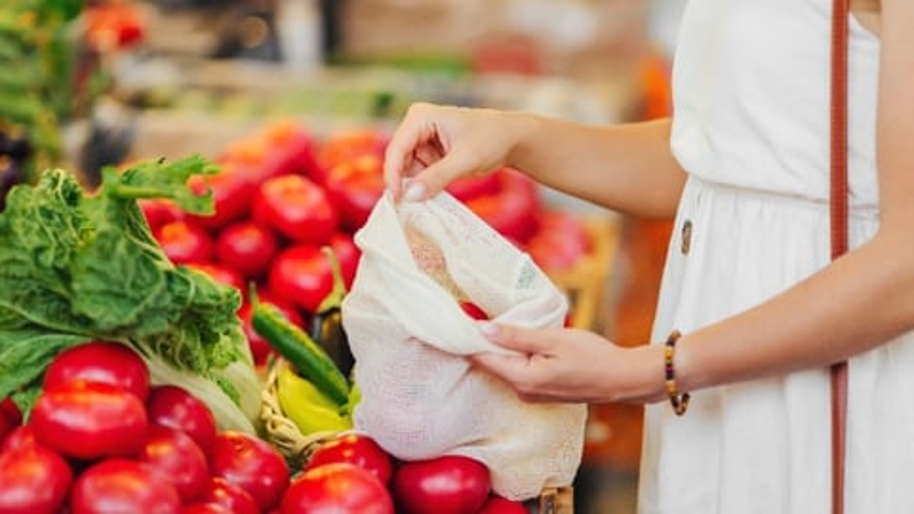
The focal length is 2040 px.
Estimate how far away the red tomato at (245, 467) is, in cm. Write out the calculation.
Endpoints: (216, 437), (284, 491)
Real span ≈ 6.0 cm
Span in pixels = √((284 - 216)² + (491 - 437)²) = 87 px
Distance = focal length · real span / span in pixels = 2040 · 6.0 / 87 = 140.7 cm
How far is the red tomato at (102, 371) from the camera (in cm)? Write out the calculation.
Endpoints: (44, 372), (150, 384)
Real span ≈ 6.9 cm
Span in pixels = √((150 - 44)² + (384 - 372)²) = 107 px
Distance = focal length · real span / span in pixels = 2040 · 6.9 / 107 = 131.6 cm
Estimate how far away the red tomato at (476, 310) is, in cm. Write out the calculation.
Endpoints: (460, 301), (485, 320)
Real span ≈ 2.2 cm
Span in pixels = √((485 - 460)² + (320 - 301)²) = 31 px
Distance = focal length · real span / span in pixels = 2040 · 2.2 / 31 = 144.8 cm
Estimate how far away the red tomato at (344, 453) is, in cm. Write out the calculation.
Endpoints: (312, 452), (393, 468)
Real span ≈ 6.0 cm
Span in pixels = √((393 - 312)² + (468 - 452)²) = 83 px
Distance = focal length · real span / span in pixels = 2040 · 6.0 / 83 = 147.5 cm
